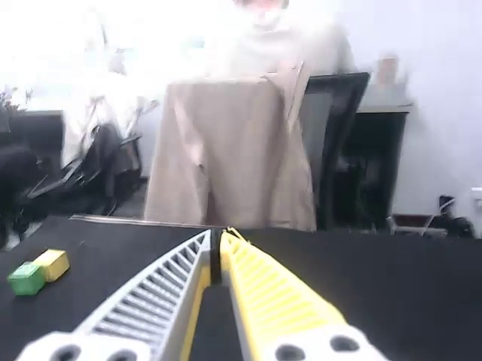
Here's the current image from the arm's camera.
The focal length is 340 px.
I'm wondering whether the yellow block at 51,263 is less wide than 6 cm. Yes
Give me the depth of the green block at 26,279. 0.463 m.
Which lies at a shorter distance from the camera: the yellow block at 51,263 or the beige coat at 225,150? The yellow block.
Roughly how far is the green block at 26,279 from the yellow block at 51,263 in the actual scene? roughly 0.037 m
